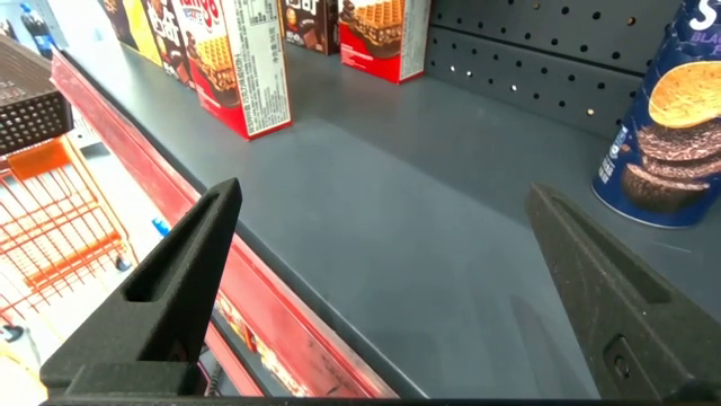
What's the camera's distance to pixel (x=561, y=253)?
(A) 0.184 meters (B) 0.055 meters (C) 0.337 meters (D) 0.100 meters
(D)

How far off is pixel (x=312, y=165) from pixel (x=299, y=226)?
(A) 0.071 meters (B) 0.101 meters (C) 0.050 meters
(A)

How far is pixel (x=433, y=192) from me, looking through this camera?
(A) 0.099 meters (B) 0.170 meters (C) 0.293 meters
(C)

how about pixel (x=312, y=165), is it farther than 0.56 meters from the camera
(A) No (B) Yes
(A)

